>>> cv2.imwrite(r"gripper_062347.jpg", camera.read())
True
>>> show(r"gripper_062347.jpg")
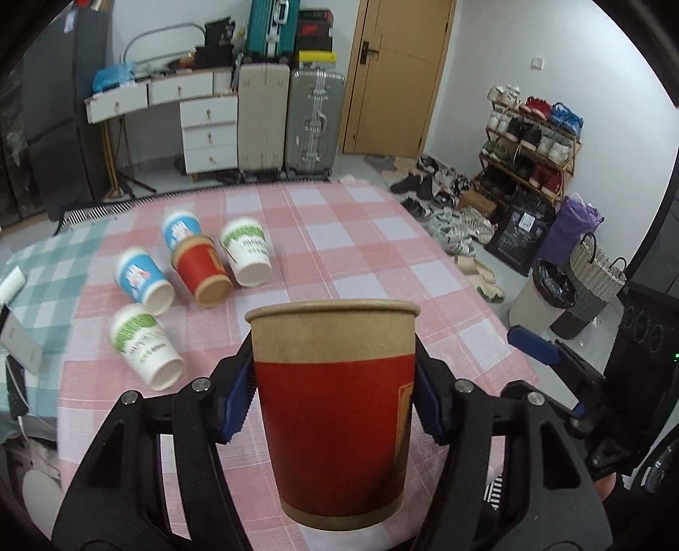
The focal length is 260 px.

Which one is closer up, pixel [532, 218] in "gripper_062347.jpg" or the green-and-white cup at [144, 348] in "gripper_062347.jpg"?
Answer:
the green-and-white cup at [144, 348] in "gripper_062347.jpg"
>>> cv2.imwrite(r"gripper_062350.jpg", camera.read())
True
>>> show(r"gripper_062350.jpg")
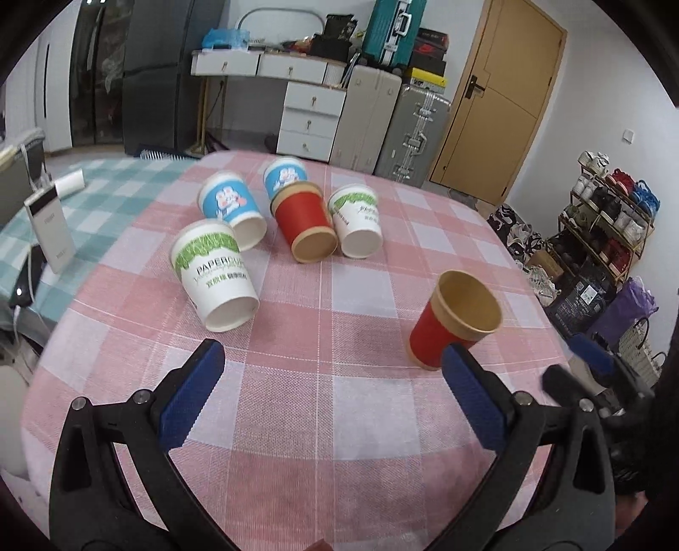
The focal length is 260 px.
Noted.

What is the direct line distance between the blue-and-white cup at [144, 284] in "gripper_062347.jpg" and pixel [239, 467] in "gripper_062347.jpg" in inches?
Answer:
9.8 in
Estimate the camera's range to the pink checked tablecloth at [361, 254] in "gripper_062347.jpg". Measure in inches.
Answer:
18.3 in
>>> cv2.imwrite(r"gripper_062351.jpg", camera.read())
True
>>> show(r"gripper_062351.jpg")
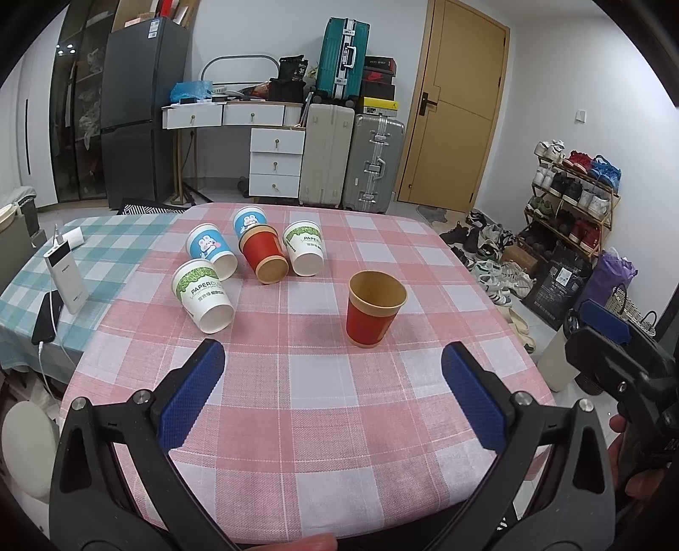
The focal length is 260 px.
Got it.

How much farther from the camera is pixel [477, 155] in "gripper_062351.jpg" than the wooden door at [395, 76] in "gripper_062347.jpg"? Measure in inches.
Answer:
14.4 in
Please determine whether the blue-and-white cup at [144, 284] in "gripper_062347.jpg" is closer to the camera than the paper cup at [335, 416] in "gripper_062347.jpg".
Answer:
no
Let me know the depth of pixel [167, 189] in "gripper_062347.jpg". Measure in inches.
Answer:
57.2 in
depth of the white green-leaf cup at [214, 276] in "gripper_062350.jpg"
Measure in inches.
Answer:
7.7 in
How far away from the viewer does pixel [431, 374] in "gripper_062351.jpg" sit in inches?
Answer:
12.3 in
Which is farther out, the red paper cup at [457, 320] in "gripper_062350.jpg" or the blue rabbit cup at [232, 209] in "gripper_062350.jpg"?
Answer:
the blue rabbit cup
